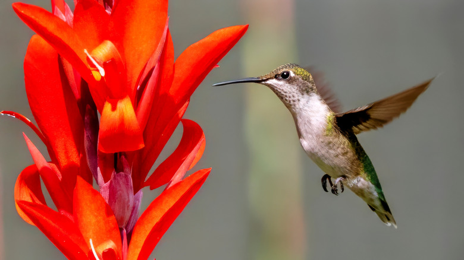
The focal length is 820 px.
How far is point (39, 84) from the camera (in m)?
0.188
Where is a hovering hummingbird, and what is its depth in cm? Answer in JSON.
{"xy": [336, 131], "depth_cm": 28.6}
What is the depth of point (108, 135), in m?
0.179
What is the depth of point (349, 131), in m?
0.291
